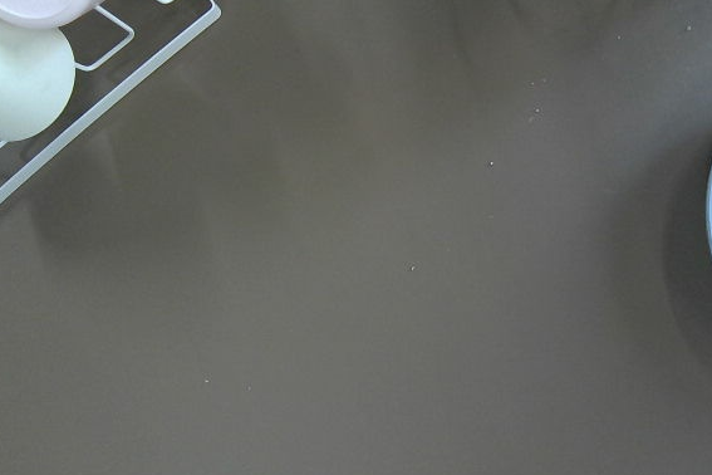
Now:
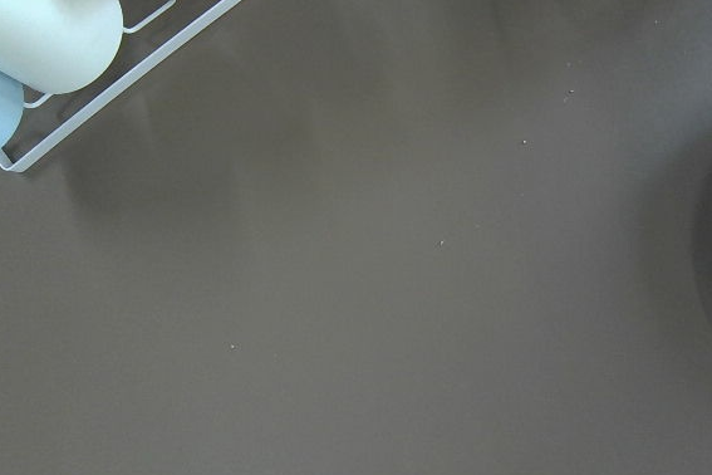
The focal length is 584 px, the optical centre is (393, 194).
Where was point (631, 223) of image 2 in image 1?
[601, 241]
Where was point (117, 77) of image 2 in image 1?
[76, 117]
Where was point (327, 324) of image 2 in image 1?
[300, 357]
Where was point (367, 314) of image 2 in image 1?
[340, 345]
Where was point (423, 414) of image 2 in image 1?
[401, 442]
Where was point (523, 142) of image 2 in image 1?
[490, 164]
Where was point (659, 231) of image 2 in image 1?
[630, 248]
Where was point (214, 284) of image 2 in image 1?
[185, 321]
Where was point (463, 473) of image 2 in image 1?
out of view
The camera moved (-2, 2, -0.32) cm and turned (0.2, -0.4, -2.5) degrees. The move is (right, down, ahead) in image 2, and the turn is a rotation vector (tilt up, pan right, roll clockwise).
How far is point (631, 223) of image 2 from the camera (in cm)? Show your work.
Match in image 1: (601, 241)
Lens distortion: small
Corrected for the turn = (601, 241) rotated by (-0.2, 0.4, 2.5) degrees = (603, 252)
Shift in y = 252 - 223 = 29 px
Pixels from centre = 252 - 194 = 58 px
Depth = (focal length * move down - pixels from centre * move ahead) / shift = (584 * 2 - 58 * (-0.32)) / 29 = (1168 - (-18.56)) / 29 = 1186.56 / 29 = 40.9 cm
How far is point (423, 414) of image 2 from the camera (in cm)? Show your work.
Match in image 1: (401, 442)
Lens distortion: small
Corrected for the turn = (401, 442) rotated by (-0.2, 0.4, 2.5) degrees = (394, 445)
Shift in y = 445 - 414 = 31 px
Pixels from centre = 445 - 194 = 251 px
Depth = (focal length * move down - pixels from centre * move ahead) / shift = (584 * 2 - 251 * (-0.32)) / 31 = (1168 - (-80.32)) / 31 = 1248.32 / 31 = 40.3 cm
